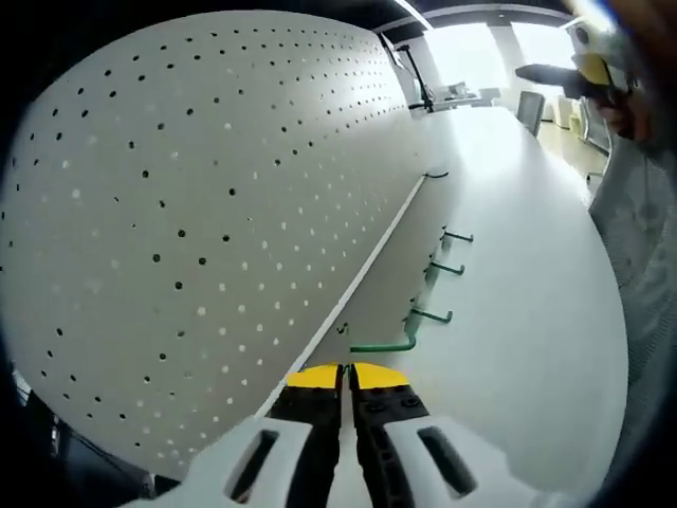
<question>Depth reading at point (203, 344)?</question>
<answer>About 14.2 cm</answer>
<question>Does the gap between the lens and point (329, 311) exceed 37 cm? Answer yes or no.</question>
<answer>No</answer>
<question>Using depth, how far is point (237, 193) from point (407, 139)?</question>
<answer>About 38.2 cm</answer>
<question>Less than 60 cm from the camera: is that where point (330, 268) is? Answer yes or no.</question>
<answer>Yes</answer>
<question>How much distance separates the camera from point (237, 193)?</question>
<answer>About 15.7 cm</answer>
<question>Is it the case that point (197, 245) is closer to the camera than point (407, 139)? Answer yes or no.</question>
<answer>Yes</answer>
